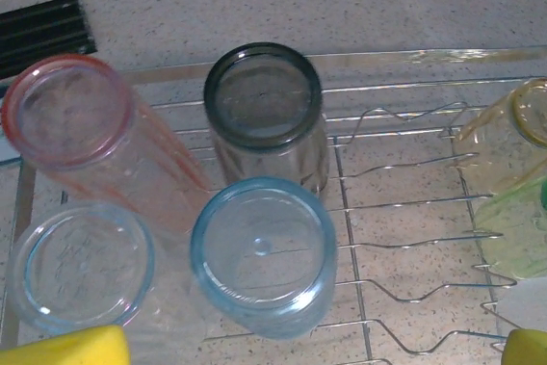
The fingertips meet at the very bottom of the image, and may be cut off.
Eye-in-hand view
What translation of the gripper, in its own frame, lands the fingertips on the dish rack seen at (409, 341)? Right by 81 mm, down by 165 mm and forward by 163 mm.
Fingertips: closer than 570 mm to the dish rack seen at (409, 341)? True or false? True.
